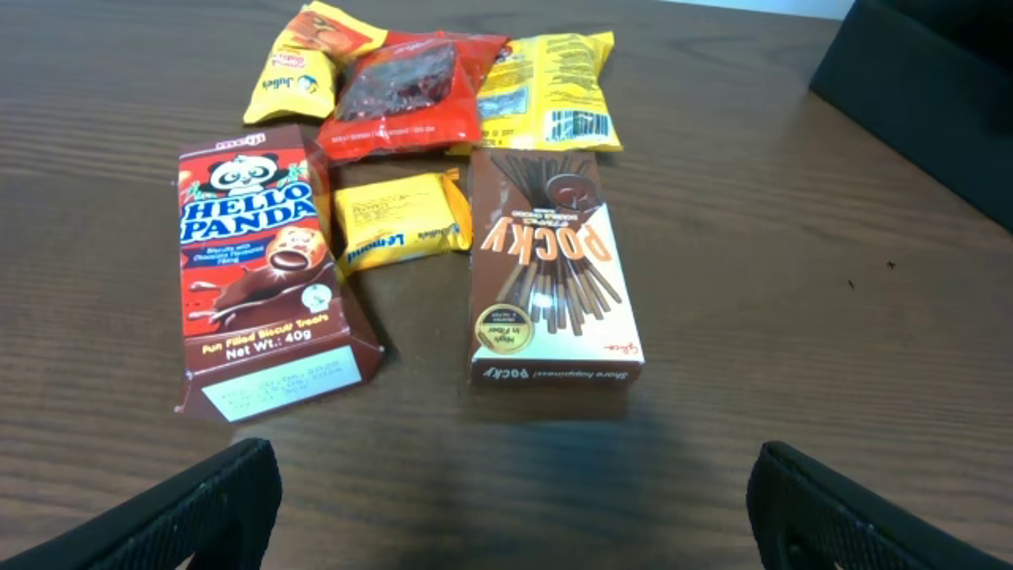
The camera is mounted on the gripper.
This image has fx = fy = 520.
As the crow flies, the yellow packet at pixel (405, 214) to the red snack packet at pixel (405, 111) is 80 mm.
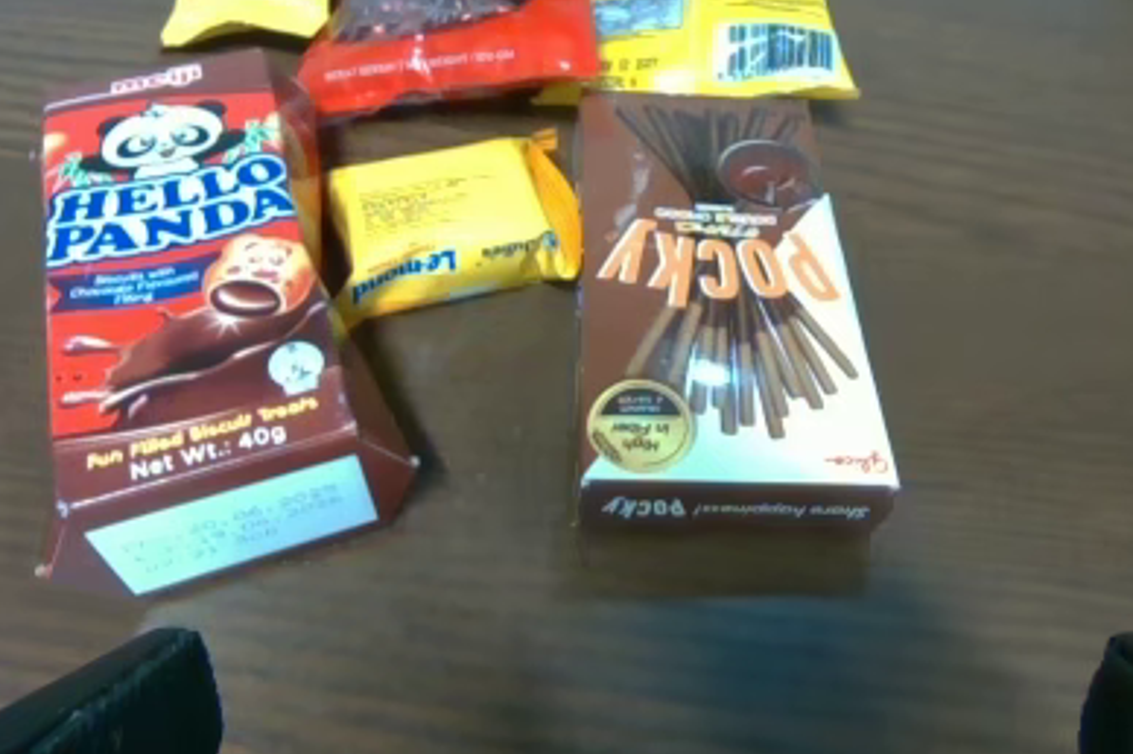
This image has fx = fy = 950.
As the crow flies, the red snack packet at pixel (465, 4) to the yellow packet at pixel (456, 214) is 91 mm.
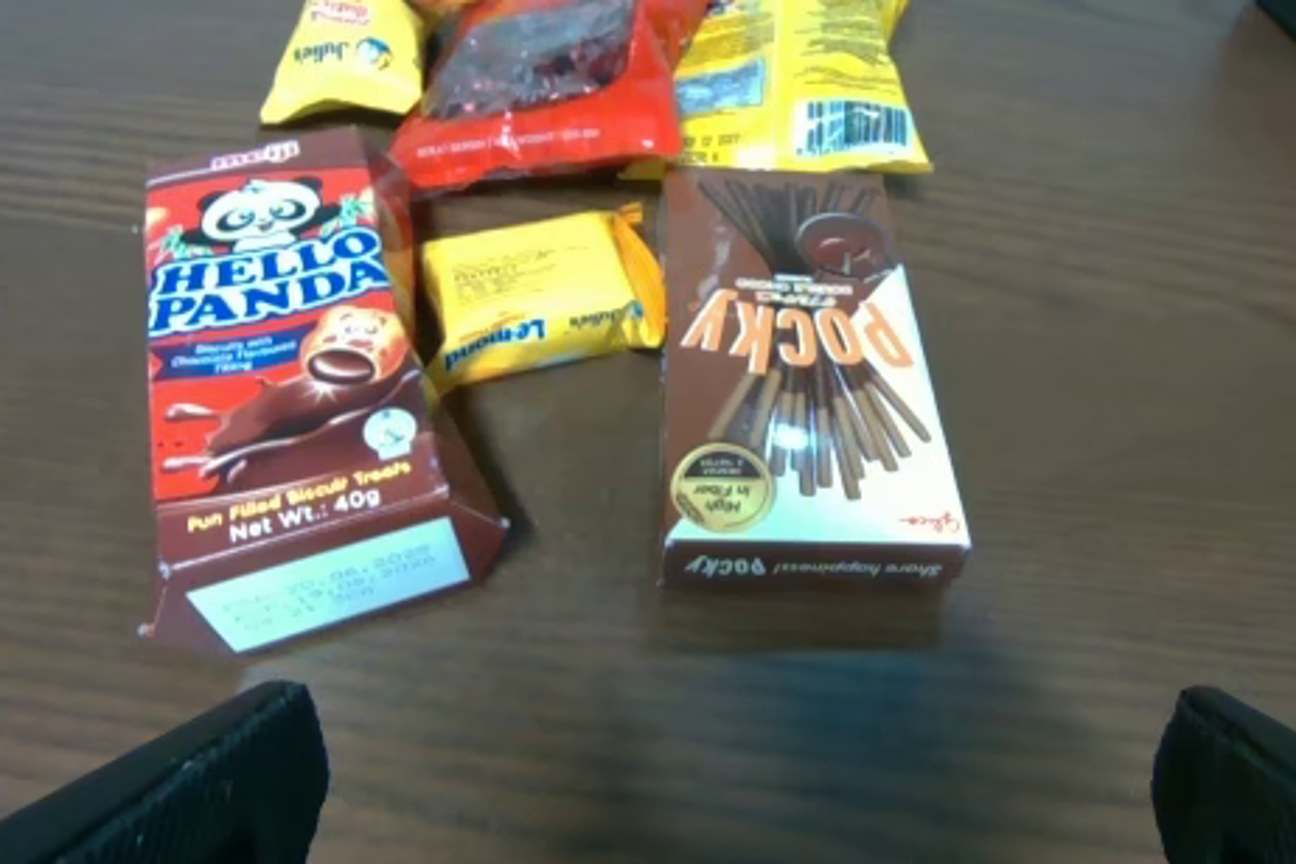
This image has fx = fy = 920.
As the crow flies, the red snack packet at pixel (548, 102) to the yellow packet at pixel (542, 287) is 81 mm.
